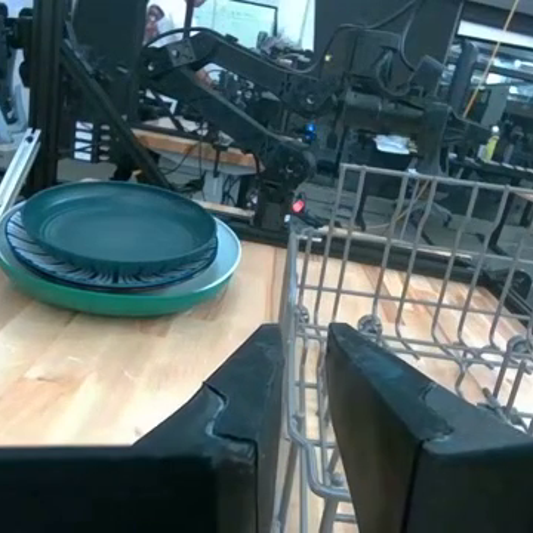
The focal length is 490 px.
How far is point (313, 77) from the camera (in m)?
0.68
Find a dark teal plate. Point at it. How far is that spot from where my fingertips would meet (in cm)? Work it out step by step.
Where the fingertips would meet: pixel (319, 346), depth ≈ 10.9 cm
Dark teal plate: pixel (119, 228), depth ≈ 53.9 cm
Forward = object depth - fingertip depth = 53.9 - 10.9 = 43.0 cm
Right of the fingertips ≈ -18.1 cm
Down from the fingertips ≈ -5.8 cm
Total distance = √(forward² + right² + down²) = √(43.0² + (-18.1)² + (-5.8)²) = 47.0 cm
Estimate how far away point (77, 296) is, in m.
0.42
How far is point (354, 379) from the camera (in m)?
0.08
